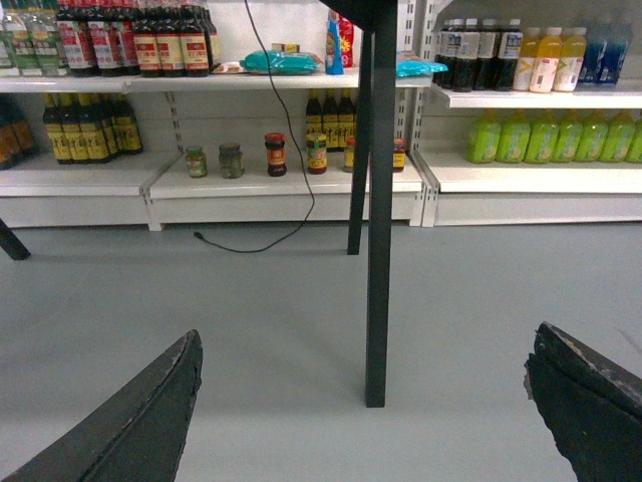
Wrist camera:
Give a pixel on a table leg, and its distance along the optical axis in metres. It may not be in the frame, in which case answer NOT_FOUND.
(x=380, y=201), 0.68 metres

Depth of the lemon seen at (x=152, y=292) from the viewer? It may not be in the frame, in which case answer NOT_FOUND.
NOT_FOUND

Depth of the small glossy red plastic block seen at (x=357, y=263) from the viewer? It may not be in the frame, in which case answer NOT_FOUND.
NOT_FOUND

